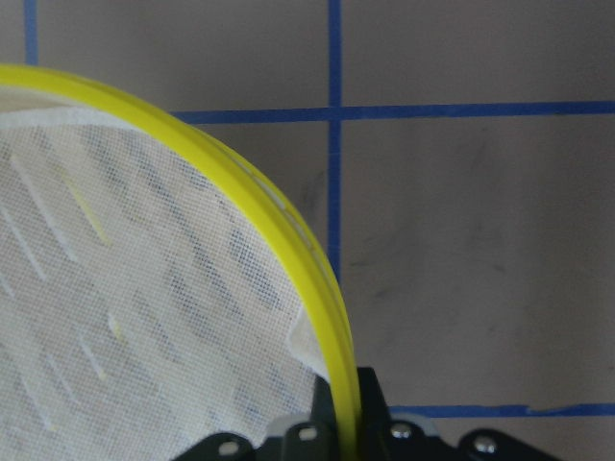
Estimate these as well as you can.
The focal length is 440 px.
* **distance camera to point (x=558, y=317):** 34.2 cm
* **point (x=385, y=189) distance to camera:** 34.2 cm
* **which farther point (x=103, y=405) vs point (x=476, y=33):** point (x=476, y=33)
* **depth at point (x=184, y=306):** 15.8 cm
